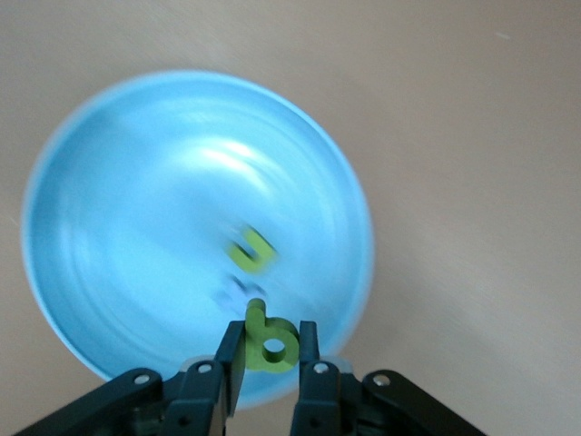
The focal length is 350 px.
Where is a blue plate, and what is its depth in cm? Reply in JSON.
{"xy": [156, 179], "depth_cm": 21.3}
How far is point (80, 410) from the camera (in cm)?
9.5
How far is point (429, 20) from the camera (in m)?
0.208
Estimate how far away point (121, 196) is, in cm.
21.3
